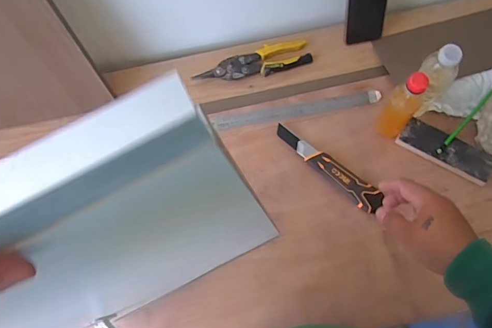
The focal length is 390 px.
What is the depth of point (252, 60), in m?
0.786
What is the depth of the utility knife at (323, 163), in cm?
73.2
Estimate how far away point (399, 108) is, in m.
0.652
